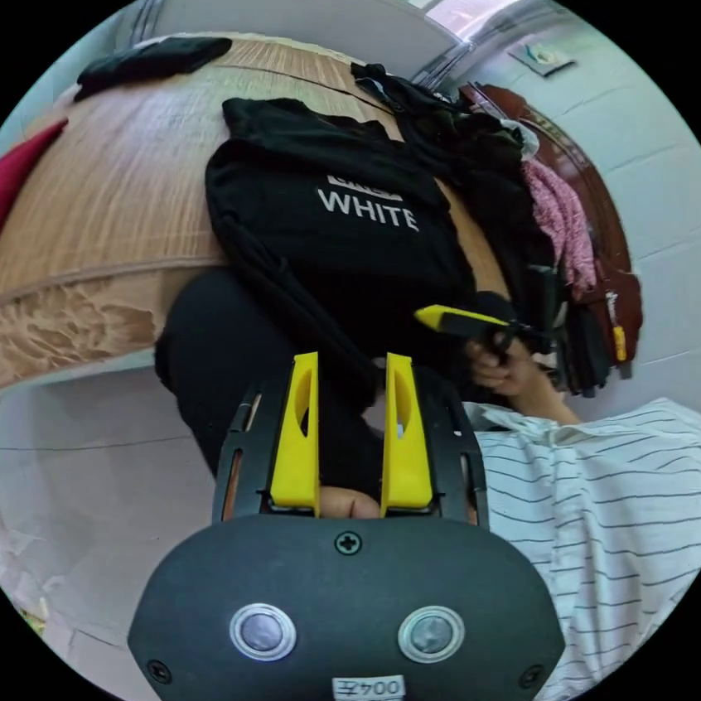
Prompt: How far off is point (x=334, y=569) from point (x=439, y=536)? I need it in cm.
Response: 2.7 cm

Prompt: For this image, determine the depth of point (x=395, y=539). I need it in cm.
Response: 4.4 cm

Prompt: If I drew a straight line from point (x=380, y=554) to point (x=454, y=526), how long would it be? I need it in cm.
Response: 2.0 cm

Prompt: What distance separates point (x=433, y=558) from point (x=395, y=539)? I need it in cm.
Response: 1.1 cm

